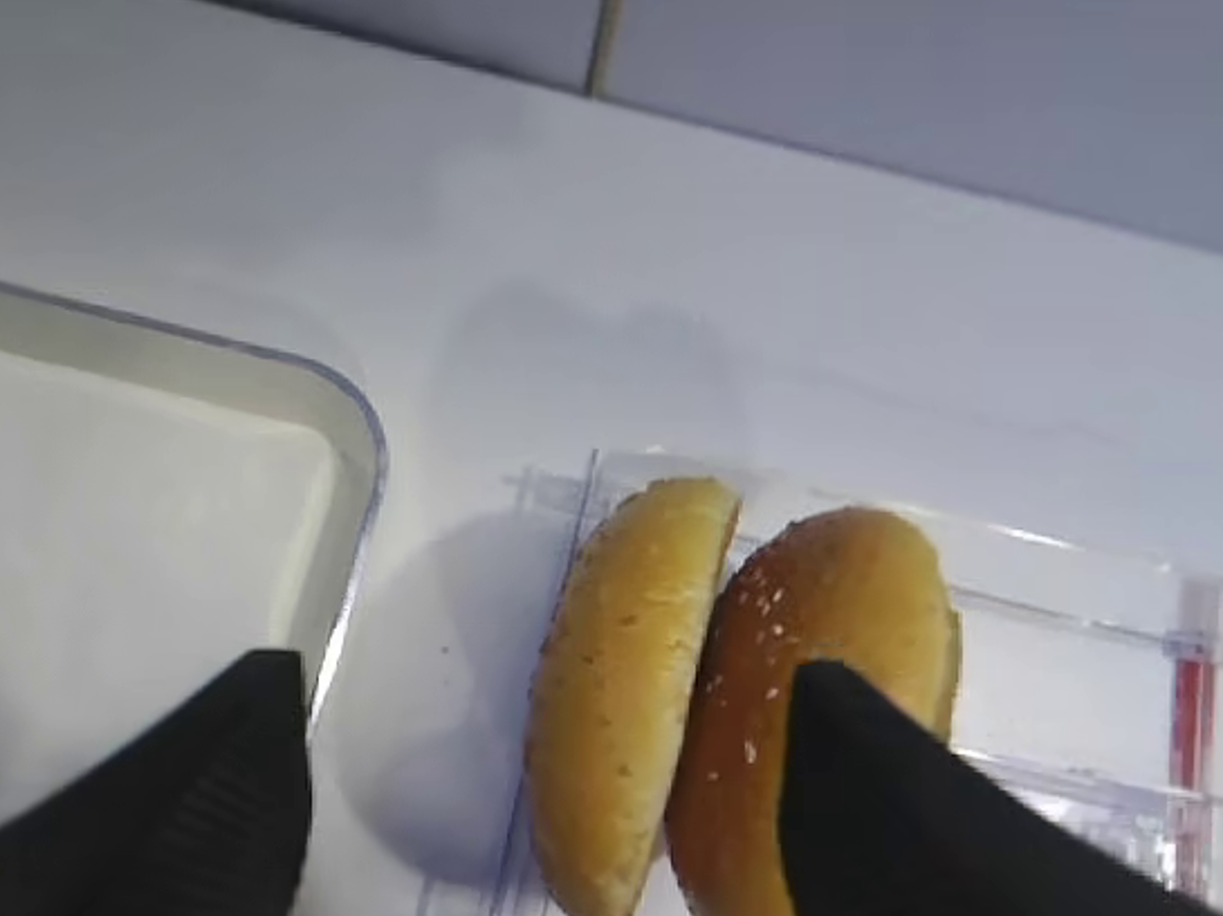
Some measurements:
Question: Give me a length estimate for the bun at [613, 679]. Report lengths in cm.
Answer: Best guess, 8.3 centimeters.

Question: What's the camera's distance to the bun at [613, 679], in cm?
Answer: Looks like 19.1 centimeters.

